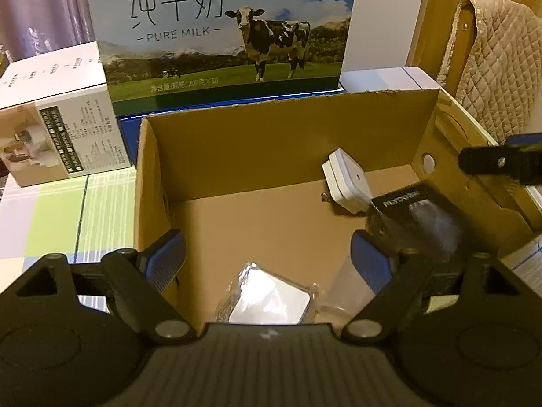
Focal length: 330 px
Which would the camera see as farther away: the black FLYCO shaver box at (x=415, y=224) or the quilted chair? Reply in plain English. My answer is the quilted chair.
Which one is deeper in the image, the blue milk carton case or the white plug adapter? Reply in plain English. I'd go with the white plug adapter.
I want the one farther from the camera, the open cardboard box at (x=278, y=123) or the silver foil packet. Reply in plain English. The open cardboard box.
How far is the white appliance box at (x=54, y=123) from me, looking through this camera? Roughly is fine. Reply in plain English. The depth is 319 mm.
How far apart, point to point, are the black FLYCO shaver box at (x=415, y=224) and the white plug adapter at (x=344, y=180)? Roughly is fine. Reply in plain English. It comes to 88 mm.
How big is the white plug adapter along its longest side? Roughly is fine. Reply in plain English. Roughly 77 mm at its longest.
